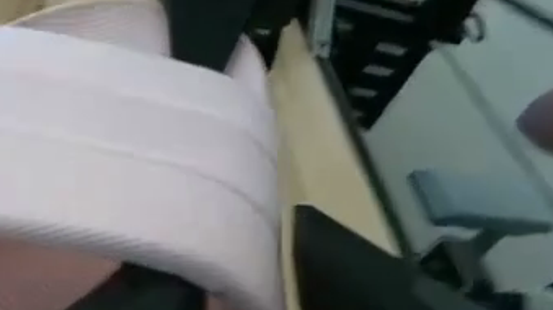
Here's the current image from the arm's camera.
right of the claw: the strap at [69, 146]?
No

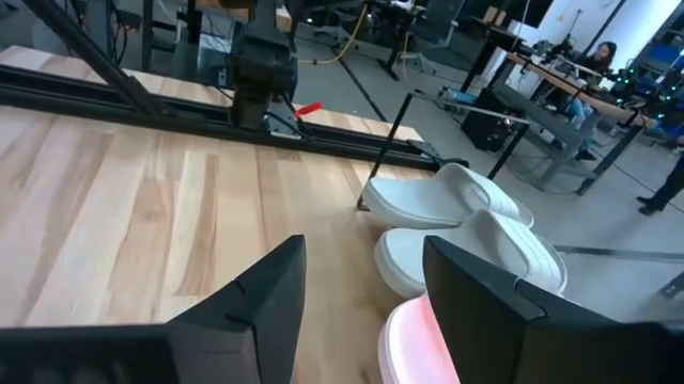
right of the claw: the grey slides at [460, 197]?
Yes

